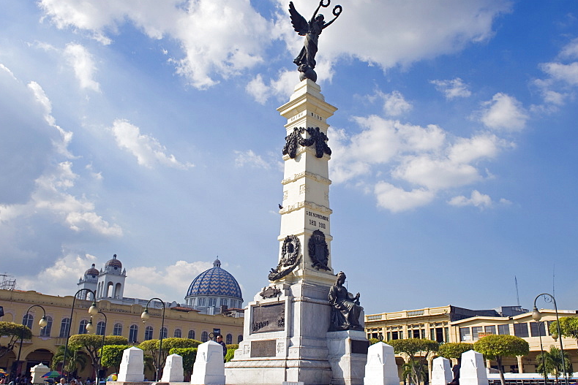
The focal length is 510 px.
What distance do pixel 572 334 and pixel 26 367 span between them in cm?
5804

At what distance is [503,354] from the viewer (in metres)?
47.9

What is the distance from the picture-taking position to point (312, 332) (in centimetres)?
1662

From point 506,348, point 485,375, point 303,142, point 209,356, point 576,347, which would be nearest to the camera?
point 209,356

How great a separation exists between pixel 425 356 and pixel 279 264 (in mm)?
53392

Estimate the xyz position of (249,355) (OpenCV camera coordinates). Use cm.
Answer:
(-132, 555, 1724)

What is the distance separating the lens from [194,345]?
54.3 meters

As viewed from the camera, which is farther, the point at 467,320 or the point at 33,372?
the point at 467,320

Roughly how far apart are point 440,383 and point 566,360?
4632 centimetres

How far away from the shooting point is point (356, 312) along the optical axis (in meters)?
16.9

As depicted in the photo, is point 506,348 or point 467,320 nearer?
point 506,348

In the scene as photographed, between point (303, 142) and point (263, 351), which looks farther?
point (303, 142)

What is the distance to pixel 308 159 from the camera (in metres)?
19.9

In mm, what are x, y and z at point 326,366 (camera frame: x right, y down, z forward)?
(1201, 5529, 15998)

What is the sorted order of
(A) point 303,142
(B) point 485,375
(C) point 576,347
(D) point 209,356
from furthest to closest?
(C) point 576,347
(A) point 303,142
(B) point 485,375
(D) point 209,356

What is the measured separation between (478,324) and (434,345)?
1274cm

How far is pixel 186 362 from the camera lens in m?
45.1

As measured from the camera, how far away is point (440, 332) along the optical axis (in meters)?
70.8

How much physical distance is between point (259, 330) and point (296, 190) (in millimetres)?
5482

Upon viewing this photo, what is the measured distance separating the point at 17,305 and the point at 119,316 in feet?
39.6

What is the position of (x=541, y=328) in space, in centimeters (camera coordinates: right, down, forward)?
(3209, 1728, 6305)

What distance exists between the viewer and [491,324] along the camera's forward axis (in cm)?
6618

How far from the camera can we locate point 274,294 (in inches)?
699
